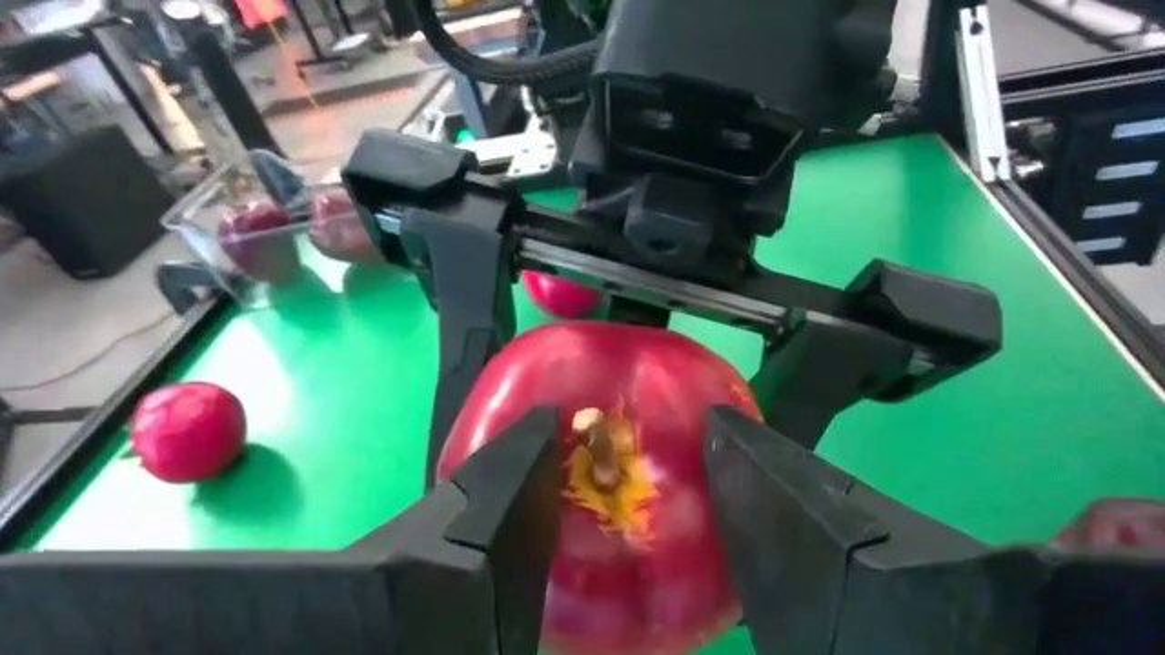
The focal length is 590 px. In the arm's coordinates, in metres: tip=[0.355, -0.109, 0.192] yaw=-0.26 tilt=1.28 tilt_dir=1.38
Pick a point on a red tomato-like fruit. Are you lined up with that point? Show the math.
Red tomato-like fruit: at (188, 426)
Where the gripper would land, going straight down: (640, 435)
Error right in the image ≈ -0.310 m
Error up in the image ≈ 0.193 m
Image right, in the arm's axes = (cos(yaw), sin(yaw)) = (cos(-0.26), sin(-0.26)) = (0.966, -0.257)
Image up, in the arm's axes = (-sin(yaw), cos(yaw)) = (0.257, 0.966)
Move = error right × image right + error up × image up = -0.310 × (0.966, -0.257) + 0.193 × (0.257, 0.966) = (-0.250, 0.266) m
Goal = tip + move = (0.355, -0.109) + (-0.250, 0.266) = (0.105, 0.157) m
Distance to move = √((-0.250)² + 0.266²) = 0.365 m
Lined up (within 0.02 m)? 0.365 ≥ 0.02, so no
